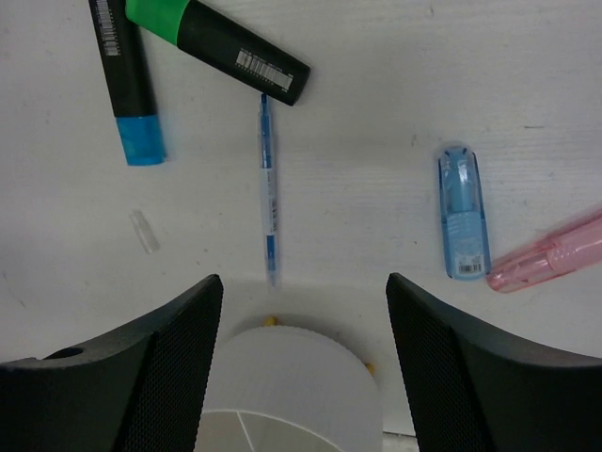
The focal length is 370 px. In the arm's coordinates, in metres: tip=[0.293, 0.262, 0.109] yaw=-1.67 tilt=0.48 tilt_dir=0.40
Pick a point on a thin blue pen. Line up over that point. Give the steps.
Thin blue pen: pixel (266, 143)
Going straight down, the gripper lands at: (344, 190)
Gap right in the picture ≈ -0.050 m
Gap up in the picture ≈ 0.028 m
Picture right, in the arm's axes = (cos(yaw), sin(yaw)) = (cos(-1.67), sin(-1.67)) = (-0.099, -0.995)
Picture up, in the arm's axes = (-sin(yaw), cos(yaw)) = (0.995, -0.099)
Move = gap right × picture right + gap up × picture up = -0.050 × (-0.099, -0.995) + 0.028 × (0.995, -0.099) = (0.033, 0.047) m
Goal = tip + move = (0.293, 0.262) + (0.033, 0.047) = (0.326, 0.309) m
Length of the move = √(0.033² + 0.047²) = 0.057 m
Lined up to begin with (within 0.02 m)? 0.057 ≥ 0.02, so no
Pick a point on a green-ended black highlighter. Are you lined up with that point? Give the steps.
Green-ended black highlighter: pixel (189, 24)
Going straight down, the gripper lands at: (344, 190)
Gap right in the picture ≈ -0.085 m
Gap up in the picture ≈ 0.094 m
Picture right, in the arm's axes = (cos(yaw), sin(yaw)) = (cos(-1.67), sin(-1.67)) = (-0.099, -0.995)
Picture up, in the arm's axes = (-sin(yaw), cos(yaw)) = (0.995, -0.099)
Move = gap right × picture right + gap up × picture up = -0.085 × (-0.099, -0.995) + 0.094 × (0.995, -0.099) = (0.102, 0.075) m
Goal = tip + move = (0.293, 0.262) + (0.102, 0.075) = (0.395, 0.337) m
Length of the move = √(0.102² + 0.075²) = 0.127 m
Lined up (within 0.02 m)? 0.127 ≥ 0.02, so no
